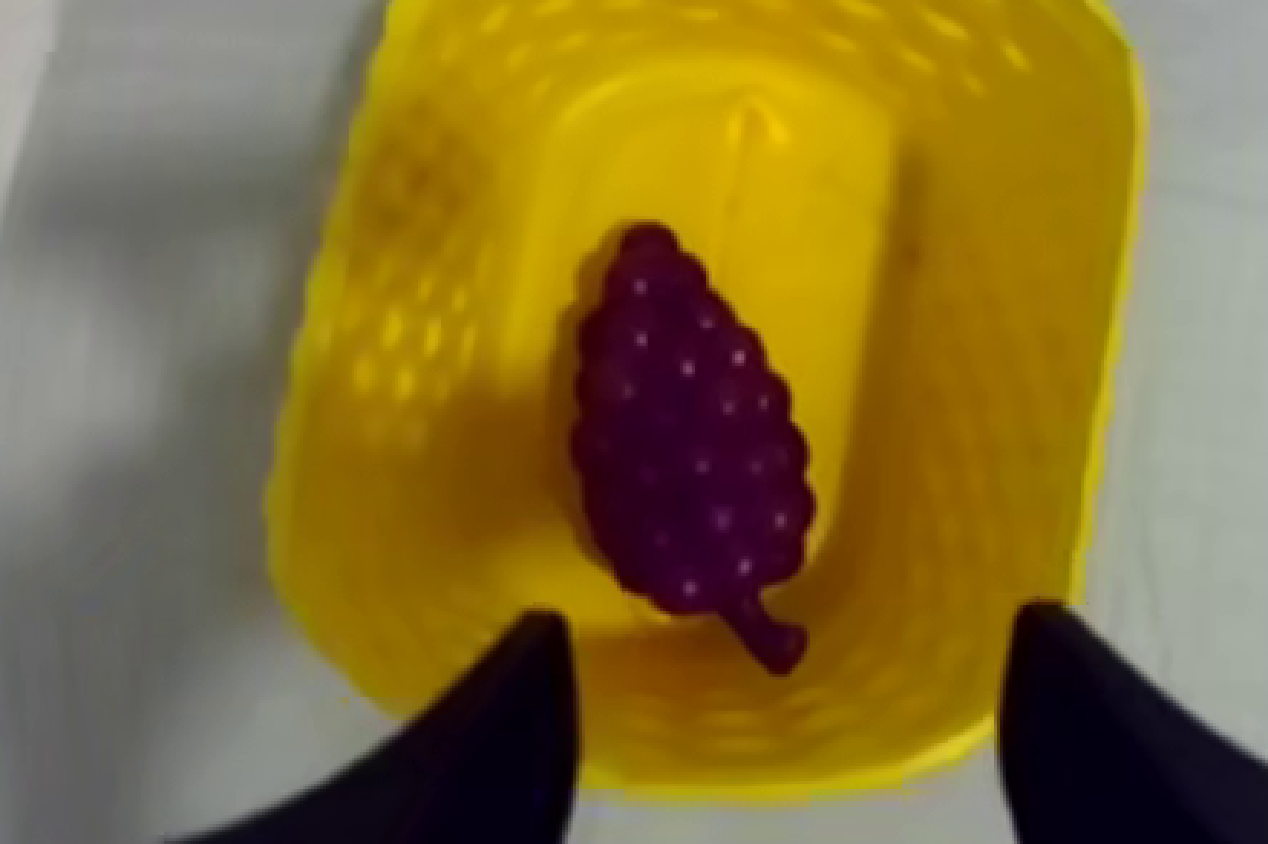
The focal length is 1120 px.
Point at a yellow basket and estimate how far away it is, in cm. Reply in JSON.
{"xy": [768, 56], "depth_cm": 36.2}
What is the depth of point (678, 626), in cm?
35.6
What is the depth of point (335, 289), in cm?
24.8
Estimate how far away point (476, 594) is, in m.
0.324
